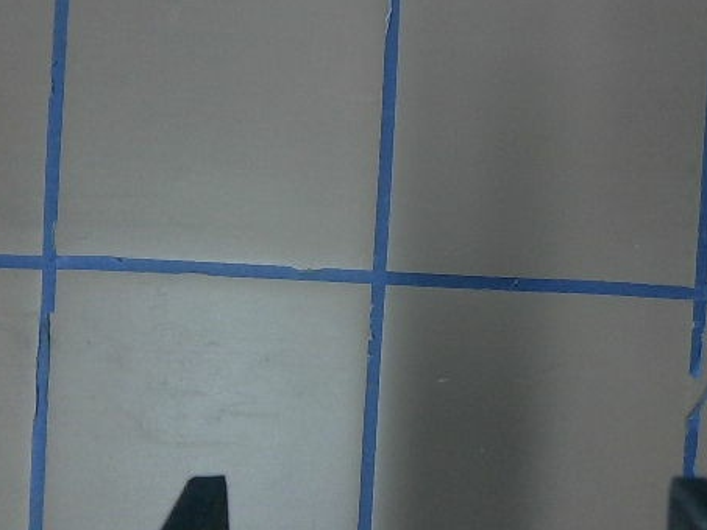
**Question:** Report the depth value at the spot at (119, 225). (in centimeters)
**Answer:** 53.7 cm.

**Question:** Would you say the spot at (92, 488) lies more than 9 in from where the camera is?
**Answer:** Yep.

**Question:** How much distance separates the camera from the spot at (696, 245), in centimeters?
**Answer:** 52.9 cm.

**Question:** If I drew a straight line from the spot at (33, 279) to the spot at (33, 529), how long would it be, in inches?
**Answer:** 7.3 in.

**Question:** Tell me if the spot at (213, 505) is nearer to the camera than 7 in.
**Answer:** Yep.

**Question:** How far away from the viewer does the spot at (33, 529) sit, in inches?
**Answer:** 21.7 in.

